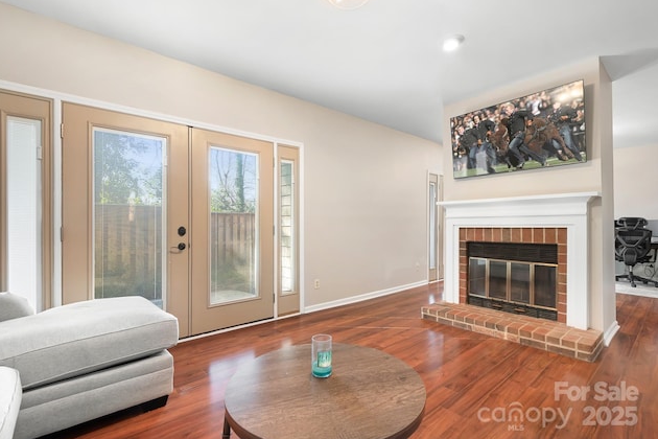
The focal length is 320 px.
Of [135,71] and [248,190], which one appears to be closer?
[135,71]

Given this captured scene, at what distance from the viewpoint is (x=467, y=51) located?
9.22 ft

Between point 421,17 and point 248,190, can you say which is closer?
point 421,17

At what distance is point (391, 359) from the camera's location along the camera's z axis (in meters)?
1.58

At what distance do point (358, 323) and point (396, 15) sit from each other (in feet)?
9.66

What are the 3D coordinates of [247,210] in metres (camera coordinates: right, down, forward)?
(-0.90, -0.10, 3.46)

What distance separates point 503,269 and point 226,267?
305 cm

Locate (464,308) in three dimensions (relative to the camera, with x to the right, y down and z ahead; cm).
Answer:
(155, 103, 363)

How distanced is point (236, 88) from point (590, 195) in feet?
11.6

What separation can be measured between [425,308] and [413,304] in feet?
2.07

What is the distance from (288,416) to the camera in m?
1.12

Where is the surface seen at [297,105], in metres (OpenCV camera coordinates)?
(-0.39, -1.41, 3.89)

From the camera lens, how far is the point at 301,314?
389 cm

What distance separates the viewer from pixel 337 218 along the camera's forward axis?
4.32m

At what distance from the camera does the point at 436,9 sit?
2.25m

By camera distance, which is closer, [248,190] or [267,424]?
[267,424]

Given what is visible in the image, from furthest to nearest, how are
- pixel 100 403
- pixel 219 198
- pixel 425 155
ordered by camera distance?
pixel 425 155 → pixel 219 198 → pixel 100 403

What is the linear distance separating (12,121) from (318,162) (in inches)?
111

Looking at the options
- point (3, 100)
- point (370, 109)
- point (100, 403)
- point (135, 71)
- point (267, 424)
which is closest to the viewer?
point (267, 424)

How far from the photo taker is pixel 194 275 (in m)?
3.06

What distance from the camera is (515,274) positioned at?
3.46m

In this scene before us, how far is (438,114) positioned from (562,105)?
1.63 meters

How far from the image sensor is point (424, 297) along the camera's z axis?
472 centimetres
